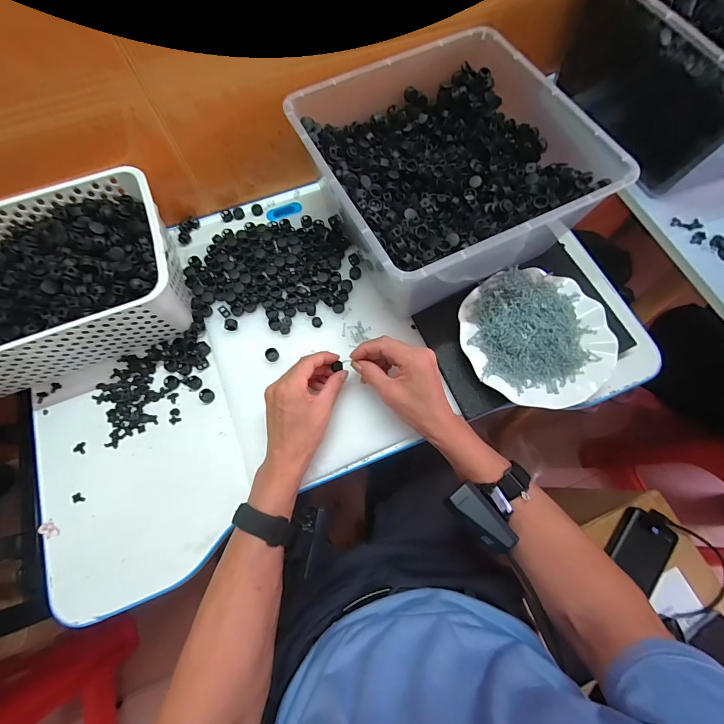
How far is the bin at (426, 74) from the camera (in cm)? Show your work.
Edge pixels: (373, 280), (621, 148)
Real size ≈ 36.6 cm
Apparent size = √((621 - 373)² + (280 - 148)²) = 281 px
Focal length ≈ 350 px
Depth = focal length × real size / apparent size = 350 × 36.6 / 281 = 45.6 cm
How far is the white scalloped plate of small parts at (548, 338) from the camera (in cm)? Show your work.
Edge pixels: (459, 340), (617, 340)
Real size ≈ 20.1 cm
Apparent size = 617 - 459 = 158 px
Depth = focal length × real size / apparent size = 350 × 20.1 / 158 = 44.5 cm
